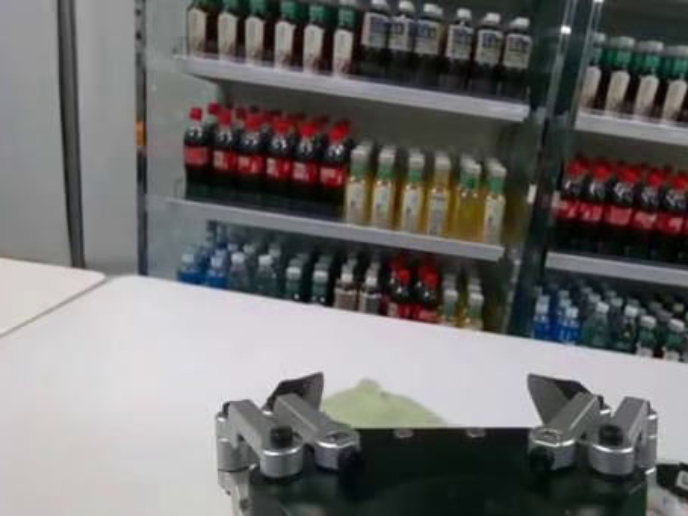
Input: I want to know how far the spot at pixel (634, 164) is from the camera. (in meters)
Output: about 1.40 m
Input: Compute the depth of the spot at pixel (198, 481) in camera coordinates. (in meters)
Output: about 0.34 m
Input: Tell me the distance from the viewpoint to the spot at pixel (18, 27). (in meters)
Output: about 1.91 m
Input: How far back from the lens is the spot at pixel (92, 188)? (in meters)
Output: about 2.05 m
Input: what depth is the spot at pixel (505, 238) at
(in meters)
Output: about 1.26 m
